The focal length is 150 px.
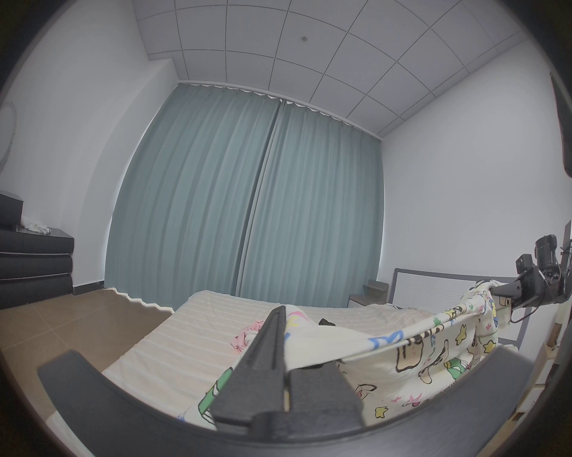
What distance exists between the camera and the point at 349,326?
91.3 cm

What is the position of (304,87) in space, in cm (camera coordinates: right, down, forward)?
(24.4, -184.5, 156.8)

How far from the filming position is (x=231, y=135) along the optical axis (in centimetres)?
156.1

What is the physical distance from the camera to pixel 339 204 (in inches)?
70.20

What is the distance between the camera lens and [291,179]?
167.3 cm

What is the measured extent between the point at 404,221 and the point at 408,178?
0.560 meters

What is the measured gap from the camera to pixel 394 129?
6.006 feet

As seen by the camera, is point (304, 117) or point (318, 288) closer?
point (318, 288)

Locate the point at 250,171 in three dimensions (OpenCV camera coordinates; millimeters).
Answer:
(-370, -609, 1574)

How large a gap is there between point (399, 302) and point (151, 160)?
3.177 meters

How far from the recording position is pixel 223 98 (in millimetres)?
1586

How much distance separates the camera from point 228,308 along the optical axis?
92.6 centimetres

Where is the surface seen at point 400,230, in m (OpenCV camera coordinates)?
(1.399, 0.024, 1.615)

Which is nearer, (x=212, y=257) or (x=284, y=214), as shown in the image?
(x=212, y=257)

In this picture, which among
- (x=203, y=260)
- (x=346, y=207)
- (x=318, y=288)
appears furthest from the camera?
(x=346, y=207)

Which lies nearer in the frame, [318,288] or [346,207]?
[318,288]

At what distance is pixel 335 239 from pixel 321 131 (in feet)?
4.794

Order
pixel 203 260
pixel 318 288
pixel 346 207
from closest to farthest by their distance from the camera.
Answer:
pixel 203 260 < pixel 318 288 < pixel 346 207

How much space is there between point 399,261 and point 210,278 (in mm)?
2083

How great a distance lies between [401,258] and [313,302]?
1.139m

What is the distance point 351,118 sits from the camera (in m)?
1.935

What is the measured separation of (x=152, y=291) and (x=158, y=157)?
57.81 inches

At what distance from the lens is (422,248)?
126.9 centimetres
